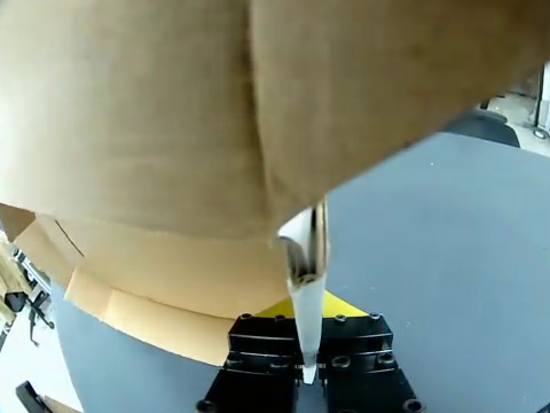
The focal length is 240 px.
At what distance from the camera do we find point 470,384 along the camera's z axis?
0.092 m

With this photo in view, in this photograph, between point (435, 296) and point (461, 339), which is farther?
point (435, 296)

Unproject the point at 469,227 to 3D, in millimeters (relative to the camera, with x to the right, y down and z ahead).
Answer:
(209, 23, 199)

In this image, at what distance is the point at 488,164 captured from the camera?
264 millimetres

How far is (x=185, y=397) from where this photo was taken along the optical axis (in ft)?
0.501

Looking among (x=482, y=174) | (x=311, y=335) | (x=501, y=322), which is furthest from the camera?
(x=482, y=174)

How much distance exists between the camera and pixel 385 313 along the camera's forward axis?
16.9cm

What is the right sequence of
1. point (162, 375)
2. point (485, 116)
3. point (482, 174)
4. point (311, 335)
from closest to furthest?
1. point (311, 335)
2. point (162, 375)
3. point (482, 174)
4. point (485, 116)

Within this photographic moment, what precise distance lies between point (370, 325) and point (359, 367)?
0.020m

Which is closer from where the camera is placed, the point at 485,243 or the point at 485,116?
the point at 485,243

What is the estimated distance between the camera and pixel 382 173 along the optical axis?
320mm

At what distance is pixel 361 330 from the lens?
2.82 inches

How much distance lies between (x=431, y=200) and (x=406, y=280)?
4.88 inches

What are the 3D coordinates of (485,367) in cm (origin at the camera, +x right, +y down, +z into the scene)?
(14.9, 12.3, 9.5)

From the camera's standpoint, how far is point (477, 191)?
233 mm

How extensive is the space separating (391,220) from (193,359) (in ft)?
0.827

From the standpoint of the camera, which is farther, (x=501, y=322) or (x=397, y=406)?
(x=501, y=322)

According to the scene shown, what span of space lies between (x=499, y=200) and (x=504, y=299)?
0.494 feet

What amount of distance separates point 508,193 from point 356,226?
226 millimetres

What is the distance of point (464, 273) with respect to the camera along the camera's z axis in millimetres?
165

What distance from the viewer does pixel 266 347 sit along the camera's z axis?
73 millimetres

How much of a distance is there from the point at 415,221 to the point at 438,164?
0.458 feet

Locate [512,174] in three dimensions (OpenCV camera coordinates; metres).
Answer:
(0.354, -0.050, 0.228)
